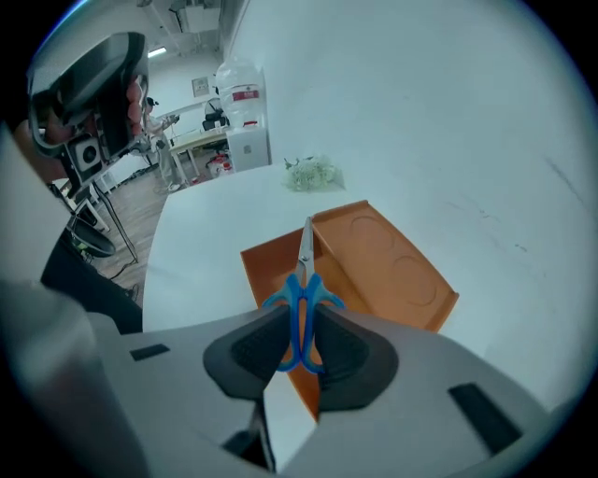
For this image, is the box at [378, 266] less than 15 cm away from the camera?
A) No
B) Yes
A

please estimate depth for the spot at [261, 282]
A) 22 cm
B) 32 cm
A

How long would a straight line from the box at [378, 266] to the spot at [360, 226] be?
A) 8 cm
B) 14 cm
A

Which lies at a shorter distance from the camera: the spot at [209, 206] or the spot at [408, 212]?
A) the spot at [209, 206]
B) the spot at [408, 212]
B

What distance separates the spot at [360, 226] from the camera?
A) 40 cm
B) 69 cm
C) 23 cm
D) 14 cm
C

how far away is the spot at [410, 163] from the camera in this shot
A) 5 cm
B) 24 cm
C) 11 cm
B

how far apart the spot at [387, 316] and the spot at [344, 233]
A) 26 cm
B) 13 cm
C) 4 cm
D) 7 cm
B

